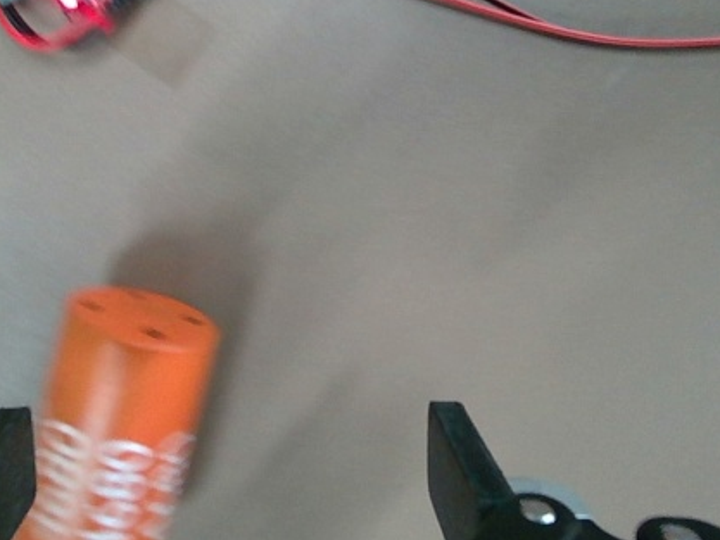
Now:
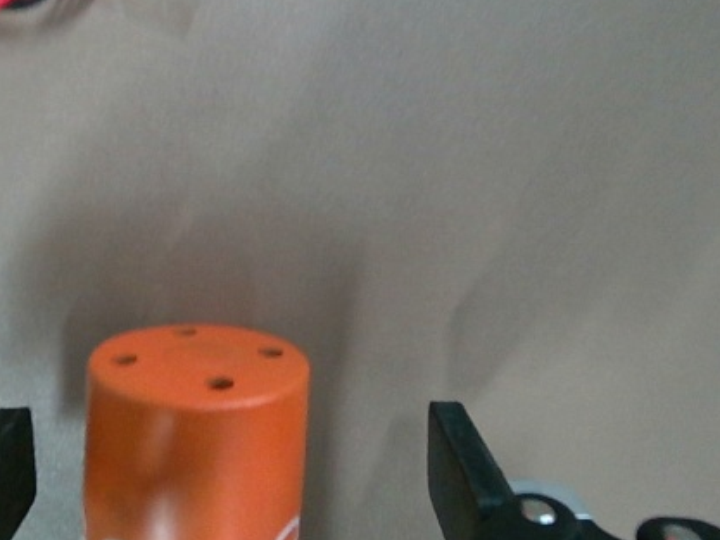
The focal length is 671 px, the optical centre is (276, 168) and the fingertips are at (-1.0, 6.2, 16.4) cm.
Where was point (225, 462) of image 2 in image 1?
[147, 384]
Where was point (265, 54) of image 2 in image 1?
[229, 110]
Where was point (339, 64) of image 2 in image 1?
[281, 128]
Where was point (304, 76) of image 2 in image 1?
[255, 131]
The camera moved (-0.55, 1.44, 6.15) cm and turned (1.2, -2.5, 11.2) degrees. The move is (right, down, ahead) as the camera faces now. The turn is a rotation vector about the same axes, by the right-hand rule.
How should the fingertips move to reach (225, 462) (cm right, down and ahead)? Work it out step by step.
Match in image 1: (147, 384)
Lens distortion: small
Corrected for the turn = (147, 384) rotated by (-1.2, 2.5, -11.2) degrees = (222, 416)
Shift in y = 416 − 462 = -46 px
Pixels from centre = 416 − 168 = 248 px
Depth = (focal length × move down − pixels from centre × move ahead) ÷ shift = (671 × 1.44 − 248 × 6.15) ÷ (-46) = (966.24 − 1525.2) ÷ (-46) = -558.96 ÷ (-46) = 12.2 cm
Right of the camera = (x − centre x) × depth ÷ focal length = (225 − 276) × 12.2 ÷ 671 = -0.9 cm
Down from the camera = (y − centre y) × depth ÷ focal length = (462 − 168) × 12.2 ÷ 671 = 5.3 cm
From the fingertips = (right, down, depth) − fingertips = (-0.9, 5.3, 12.2) − (-1.0, 6.2, 16.4) = (0.1, -0.9, -4.2) cm
Is that point where the fingertips would close? maybe
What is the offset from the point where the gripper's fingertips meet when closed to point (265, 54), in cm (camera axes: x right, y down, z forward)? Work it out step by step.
Match in image 1: (229, 110)
Lens distortion: small
Corrected for the turn = (229, 110) rotated by (-1.2, 2.5, -11.2) degrees = (249, 132)
Shift in y = 132 − 54 = 78 px
Pixels from centre = 132 − 168 = -36 px
Depth = (focal length × move down − pixels from centre × move ahead) ÷ shift = (671 × 1.44 − (-36) × 6.15) ÷ 78 = (966.24 − (-221.4)) ÷ 78 = 1187.64 ÷ 78 = 15.2 cm
Right of the camera = (x − centre x) × depth ÷ focal length = (265 − 276) × 15.2 ÷ 671 = -0.2 cm
Down from the camera = (y − centre y) × depth ÷ focal length = (54 − 168) × 15.2 ÷ 671 = -2.6 cm
From the fingertips = (right, down, depth) − fingertips = (-0.2, -2.6, 15.2) − (-1.0, 6.2, 16.4) = (0.8, -8.8, -1.2) cm
Is that point where the fingertips would close? no
